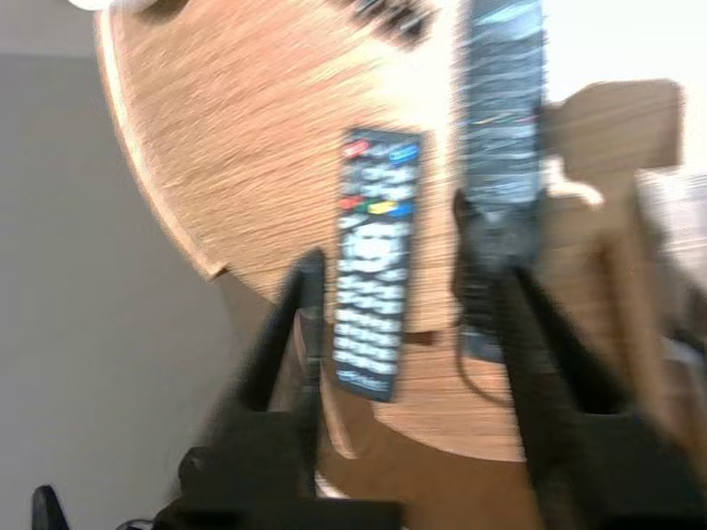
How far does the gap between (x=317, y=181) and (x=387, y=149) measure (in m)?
0.057

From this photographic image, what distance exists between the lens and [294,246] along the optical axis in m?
0.352

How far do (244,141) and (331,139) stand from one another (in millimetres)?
72

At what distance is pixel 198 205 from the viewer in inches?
14.95

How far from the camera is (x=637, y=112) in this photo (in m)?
0.242

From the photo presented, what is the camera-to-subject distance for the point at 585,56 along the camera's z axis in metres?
0.241

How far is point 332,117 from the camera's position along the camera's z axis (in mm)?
301

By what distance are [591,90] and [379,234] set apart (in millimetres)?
144

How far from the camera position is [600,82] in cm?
24.3

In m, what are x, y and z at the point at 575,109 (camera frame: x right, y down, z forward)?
(0.119, -0.083, 0.252)

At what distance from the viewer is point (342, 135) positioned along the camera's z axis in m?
0.303

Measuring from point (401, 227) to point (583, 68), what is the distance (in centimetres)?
13.2

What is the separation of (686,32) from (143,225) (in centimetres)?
95.1

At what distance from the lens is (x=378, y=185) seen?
303 millimetres

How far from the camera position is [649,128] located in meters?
0.242

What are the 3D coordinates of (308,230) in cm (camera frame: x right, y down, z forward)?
(-3.3, -2.5, 34.2)

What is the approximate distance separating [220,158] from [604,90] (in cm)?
25.5

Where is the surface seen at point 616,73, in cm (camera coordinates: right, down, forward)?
(13.3, -9.8, 23.9)
